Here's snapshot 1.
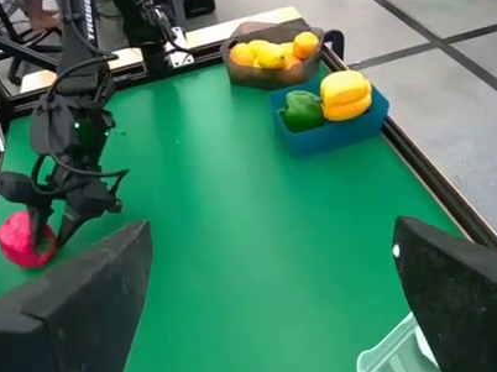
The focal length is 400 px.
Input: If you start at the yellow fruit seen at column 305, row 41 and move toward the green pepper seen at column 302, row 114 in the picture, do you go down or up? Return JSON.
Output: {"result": "down"}
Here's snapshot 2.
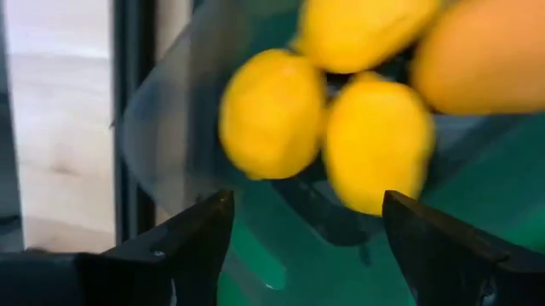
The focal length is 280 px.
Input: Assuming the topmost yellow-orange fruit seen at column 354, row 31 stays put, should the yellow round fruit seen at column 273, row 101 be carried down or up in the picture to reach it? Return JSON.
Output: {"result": "up"}
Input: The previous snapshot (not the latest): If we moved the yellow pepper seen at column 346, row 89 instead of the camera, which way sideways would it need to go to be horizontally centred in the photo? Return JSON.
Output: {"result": "left"}
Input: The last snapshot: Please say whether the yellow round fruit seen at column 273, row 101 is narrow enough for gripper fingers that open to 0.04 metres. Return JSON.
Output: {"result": false}
